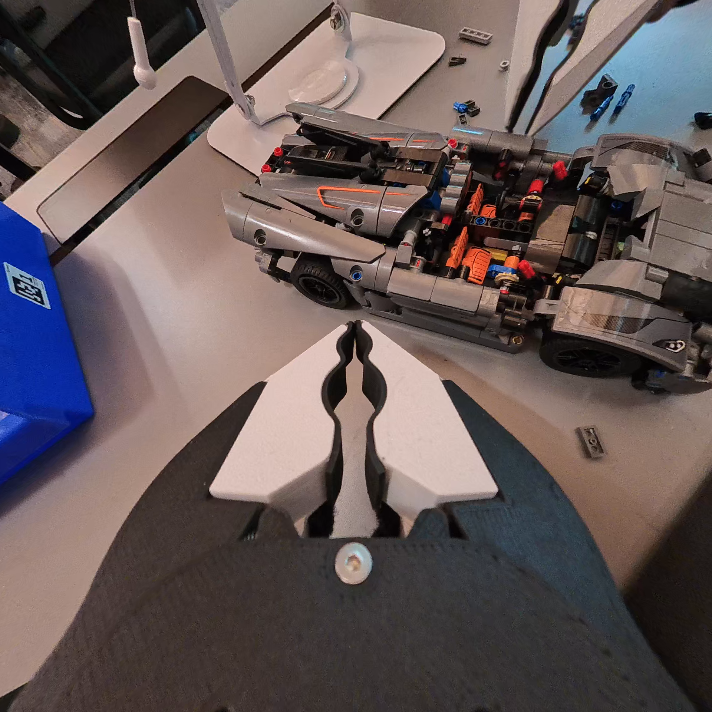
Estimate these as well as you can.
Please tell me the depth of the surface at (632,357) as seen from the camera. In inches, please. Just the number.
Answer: 5.5
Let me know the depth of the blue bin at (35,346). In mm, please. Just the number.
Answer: 227
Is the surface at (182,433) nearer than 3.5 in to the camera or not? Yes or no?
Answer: no
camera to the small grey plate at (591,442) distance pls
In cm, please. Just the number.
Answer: 15.9
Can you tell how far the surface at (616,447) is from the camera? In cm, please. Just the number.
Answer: 15.9
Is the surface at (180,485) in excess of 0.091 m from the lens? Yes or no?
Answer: no
